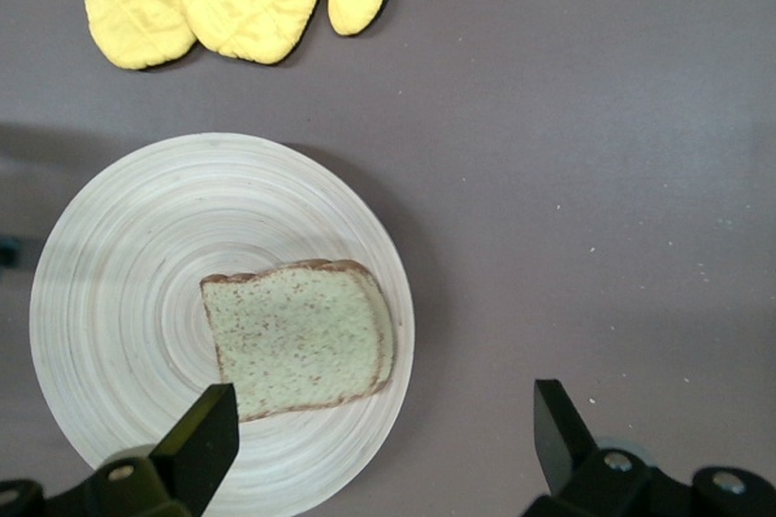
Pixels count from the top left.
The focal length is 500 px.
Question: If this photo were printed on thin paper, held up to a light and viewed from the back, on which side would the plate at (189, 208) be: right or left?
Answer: right

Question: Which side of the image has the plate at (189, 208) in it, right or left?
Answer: left

